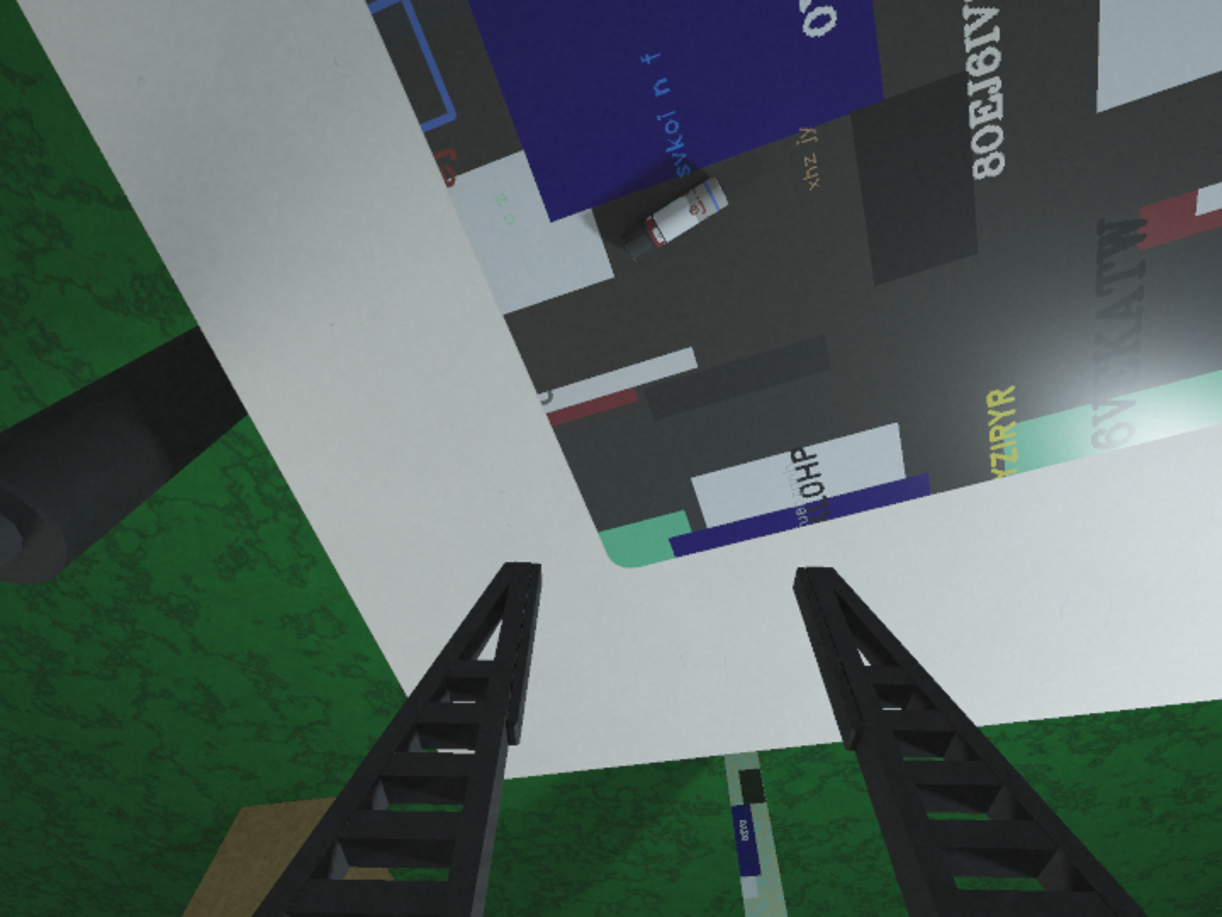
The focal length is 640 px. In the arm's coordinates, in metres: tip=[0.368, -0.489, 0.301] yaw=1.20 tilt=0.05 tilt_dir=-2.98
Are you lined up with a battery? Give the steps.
Battery: pixel (674, 218)
Going straight down, the gripper lands at: (646, 254)
Offset right in the picture: about 0.013 m
Offset up in the picture: about 0.020 m
Picture right, in the arm's axes = (cos(yaw), sin(yaw)) = (cos(1.20), sin(1.20)) = (0.362, 0.932)
Picture up, in the arm's axes = (-sin(yaw), cos(yaw)) = (-0.932, 0.362)
Move = offset right * picture right + offset up * picture up = 0.013 * (0.362, 0.932) + 0.020 * (-0.932, 0.362) = (-0.014, 0.019) m
New position = tip + move = (0.368, -0.489) + (-0.014, 0.019) = (0.354, -0.470) m
Length of the move = sqrt((-0.014)^2 + 0.019^2) = 0.024 m
Lined up (within 0.02 m)? 0.024 >= 0.02, so no
